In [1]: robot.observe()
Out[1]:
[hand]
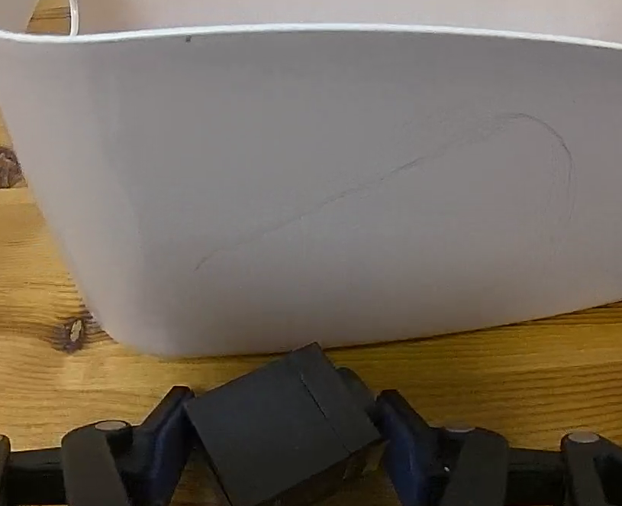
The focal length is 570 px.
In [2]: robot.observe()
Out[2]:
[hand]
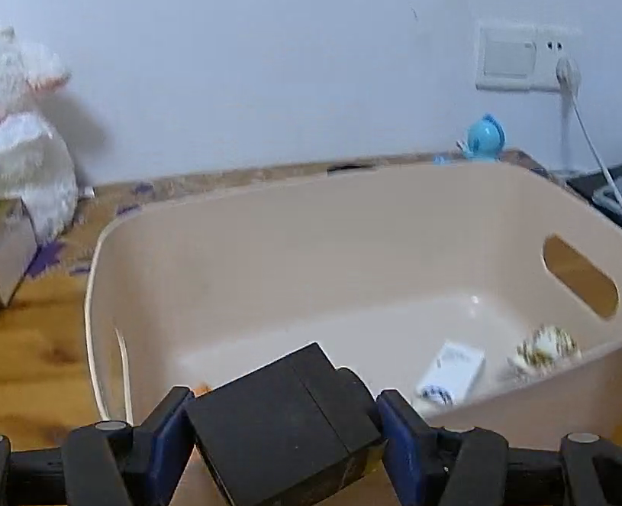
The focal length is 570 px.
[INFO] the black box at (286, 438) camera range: 13 centimetres.
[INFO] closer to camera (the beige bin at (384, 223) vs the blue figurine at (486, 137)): The beige bin.
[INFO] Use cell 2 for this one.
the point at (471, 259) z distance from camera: 42 centimetres.
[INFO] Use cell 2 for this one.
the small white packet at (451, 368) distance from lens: 35 centimetres.
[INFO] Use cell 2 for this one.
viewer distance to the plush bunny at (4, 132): 47 centimetres.
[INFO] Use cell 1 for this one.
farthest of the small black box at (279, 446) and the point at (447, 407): The point at (447, 407).
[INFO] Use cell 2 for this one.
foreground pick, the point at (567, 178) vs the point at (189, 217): The point at (189, 217).
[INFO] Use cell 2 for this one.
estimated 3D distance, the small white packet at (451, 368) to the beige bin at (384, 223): 11 centimetres.
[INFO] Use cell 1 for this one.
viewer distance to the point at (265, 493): 12 centimetres.
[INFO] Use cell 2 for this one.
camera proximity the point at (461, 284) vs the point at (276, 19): The point at (461, 284).
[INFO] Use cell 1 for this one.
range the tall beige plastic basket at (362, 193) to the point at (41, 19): 32 centimetres.
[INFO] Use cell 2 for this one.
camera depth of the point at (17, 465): 9 centimetres.
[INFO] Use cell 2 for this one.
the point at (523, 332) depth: 40 centimetres.
